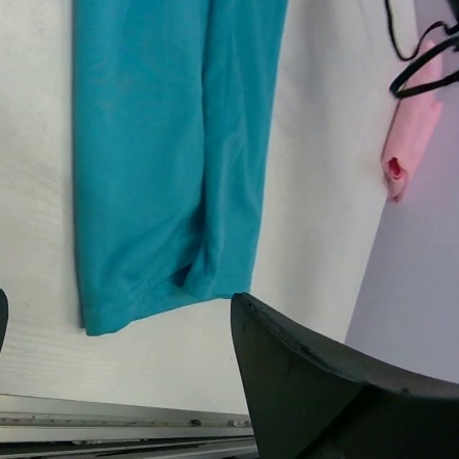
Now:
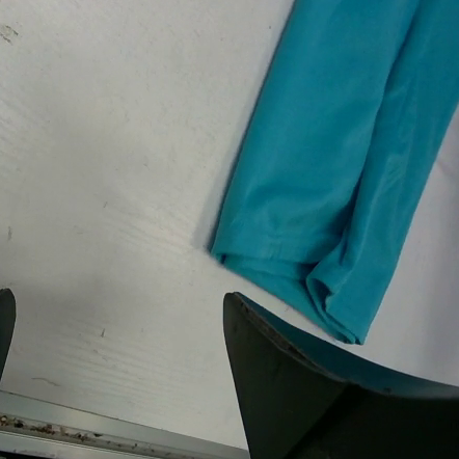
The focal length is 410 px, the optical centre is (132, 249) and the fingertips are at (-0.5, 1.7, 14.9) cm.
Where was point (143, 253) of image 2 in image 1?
[18, 226]
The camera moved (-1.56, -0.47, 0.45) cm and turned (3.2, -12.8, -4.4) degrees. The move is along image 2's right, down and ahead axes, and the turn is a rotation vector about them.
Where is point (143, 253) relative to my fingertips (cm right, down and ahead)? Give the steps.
Match in image 1: (18, 226)
Lens distortion: small
Corrected for the turn = (18, 226) rotated by (-3.2, 12.8, 4.4) degrees = (114, 244)
Parallax in x = 114 - 143 = -29 px
Pixels from centre = 114 - 132 = -18 px
Depth = (focal length * move right - pixels from centre * move ahead) / parallax = (410 * (-1.56) - (-18) * 0.45) / (-29) = (-639.6 - (-8.1)) / (-29) = -631.5 / (-29) = 21.8 cm
Right of the camera = (x - centre x) * depth / focal length = (143 - 132) * 21.8 / 410 = 0.6 cm
Down from the camera = (y - centre y) * depth / focal length = (253 - 249) * 21.8 / 410 = 0.2 cm
Offset = (right, down, depth) - fingertips = (0.6, 0.2, 21.8) - (-0.5, 1.7, 14.9) = (1.1, -1.5, 6.9) cm
Between the fingers? no
